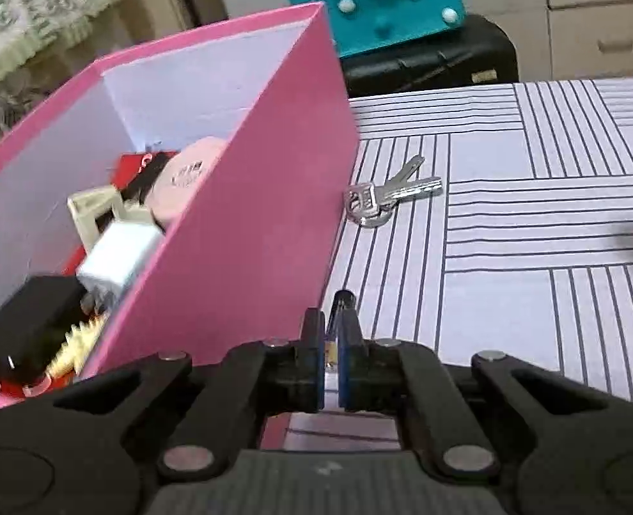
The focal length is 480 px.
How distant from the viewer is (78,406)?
78 mm

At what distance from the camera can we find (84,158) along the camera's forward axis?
1.116ft

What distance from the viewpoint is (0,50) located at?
2.331 ft

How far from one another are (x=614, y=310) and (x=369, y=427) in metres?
0.125

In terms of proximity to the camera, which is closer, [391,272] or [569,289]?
[569,289]

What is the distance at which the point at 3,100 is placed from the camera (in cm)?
119.8

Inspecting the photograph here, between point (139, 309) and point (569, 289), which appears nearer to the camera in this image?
point (139, 309)

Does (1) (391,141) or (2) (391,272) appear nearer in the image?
(2) (391,272)

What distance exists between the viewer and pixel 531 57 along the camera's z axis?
0.945 m

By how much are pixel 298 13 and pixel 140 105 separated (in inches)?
6.37

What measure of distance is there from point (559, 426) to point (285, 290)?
5.79 inches

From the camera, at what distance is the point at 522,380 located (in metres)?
0.089

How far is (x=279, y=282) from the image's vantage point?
0.198 meters

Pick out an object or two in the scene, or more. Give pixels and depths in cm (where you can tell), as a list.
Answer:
- pink cardboard box (256,197): 17.9 cm
- slim dark battery (344,301)

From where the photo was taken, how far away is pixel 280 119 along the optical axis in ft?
0.661

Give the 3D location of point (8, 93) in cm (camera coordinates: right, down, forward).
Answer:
(-96.8, -48.6, 120.3)

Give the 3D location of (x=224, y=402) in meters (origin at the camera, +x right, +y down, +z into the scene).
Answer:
(-0.016, 0.026, 0.082)

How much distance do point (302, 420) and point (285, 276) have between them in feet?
0.209
